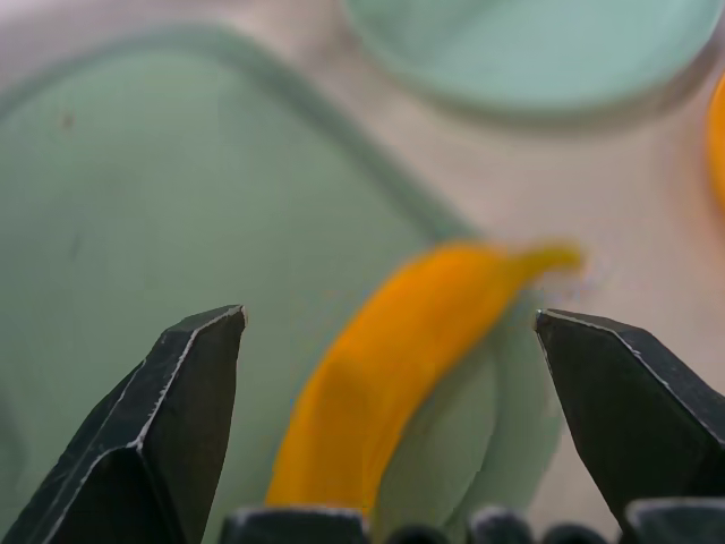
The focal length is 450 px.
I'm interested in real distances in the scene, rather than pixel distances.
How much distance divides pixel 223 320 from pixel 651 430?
2.96 inches

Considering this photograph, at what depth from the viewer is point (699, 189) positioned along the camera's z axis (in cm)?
19.0

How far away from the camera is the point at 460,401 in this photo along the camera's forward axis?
0.157 m

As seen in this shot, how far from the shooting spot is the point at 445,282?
5.90 inches

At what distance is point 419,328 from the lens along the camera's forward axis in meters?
0.145

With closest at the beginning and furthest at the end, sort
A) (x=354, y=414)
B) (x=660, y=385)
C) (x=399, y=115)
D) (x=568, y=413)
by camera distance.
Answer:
(x=660, y=385), (x=568, y=413), (x=354, y=414), (x=399, y=115)

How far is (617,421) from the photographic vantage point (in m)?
0.074

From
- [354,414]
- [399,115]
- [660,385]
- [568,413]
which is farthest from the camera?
[399,115]

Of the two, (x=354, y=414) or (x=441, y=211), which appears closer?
(x=354, y=414)

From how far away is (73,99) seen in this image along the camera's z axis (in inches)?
9.17

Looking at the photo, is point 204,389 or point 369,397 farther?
point 369,397

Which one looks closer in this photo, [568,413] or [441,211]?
[568,413]

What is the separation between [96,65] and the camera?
243mm

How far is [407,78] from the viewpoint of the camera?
0.227 meters

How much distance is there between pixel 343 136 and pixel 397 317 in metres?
0.105

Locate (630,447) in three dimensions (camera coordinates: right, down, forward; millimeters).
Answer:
(43, 28, 71)

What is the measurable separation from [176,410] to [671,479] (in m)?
0.072

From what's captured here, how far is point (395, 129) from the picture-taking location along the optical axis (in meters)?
0.214

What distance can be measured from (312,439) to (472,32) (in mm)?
215

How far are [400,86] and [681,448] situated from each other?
203 mm

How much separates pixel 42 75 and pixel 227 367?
0.810 ft

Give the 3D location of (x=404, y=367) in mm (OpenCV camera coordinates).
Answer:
(15, 30, 141)

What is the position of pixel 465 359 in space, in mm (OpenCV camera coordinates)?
(38, 32, 162)
